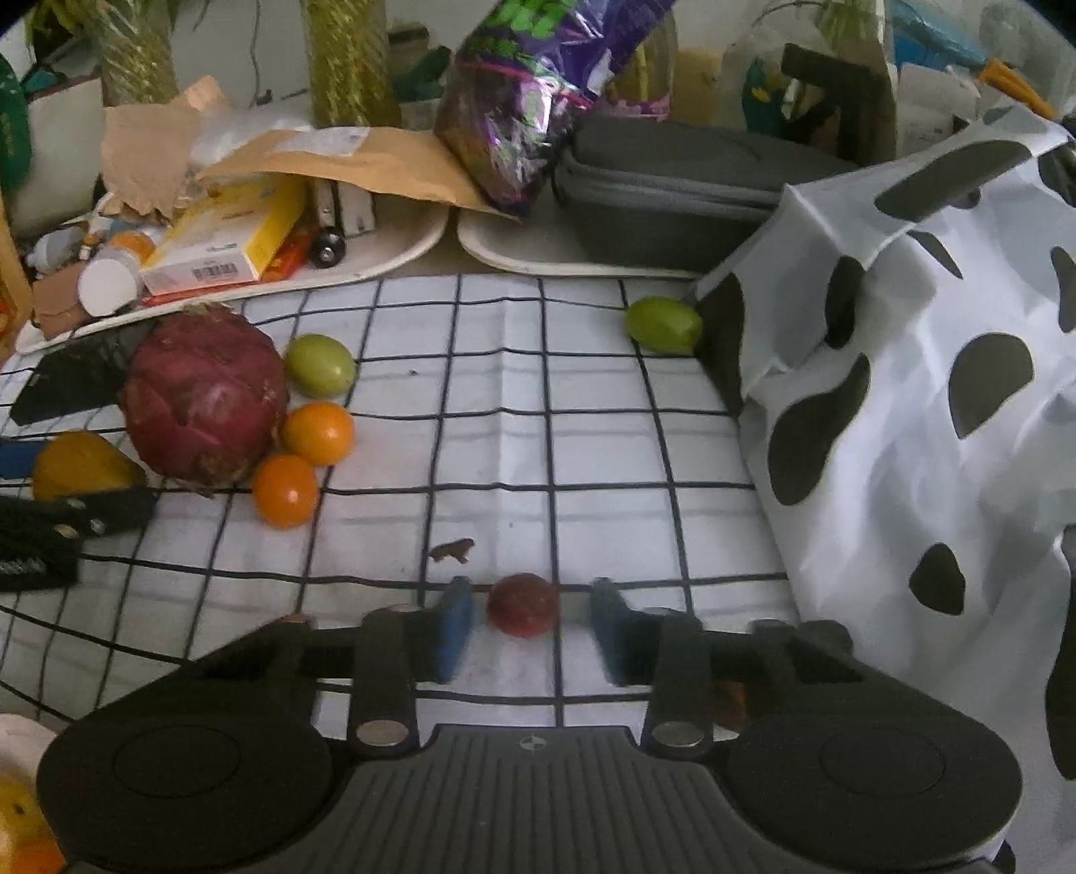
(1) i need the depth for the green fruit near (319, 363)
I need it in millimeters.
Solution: About 212 mm.
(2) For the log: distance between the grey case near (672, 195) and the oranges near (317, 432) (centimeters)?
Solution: About 19.8 cm.
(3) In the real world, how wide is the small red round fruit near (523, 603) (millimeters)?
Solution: About 24 mm.
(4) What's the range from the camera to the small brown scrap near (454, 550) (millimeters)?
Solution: About 180 mm.
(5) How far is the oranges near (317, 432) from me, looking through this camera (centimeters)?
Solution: About 18.8 cm.
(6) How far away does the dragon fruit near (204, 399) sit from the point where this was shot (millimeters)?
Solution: About 157 mm.
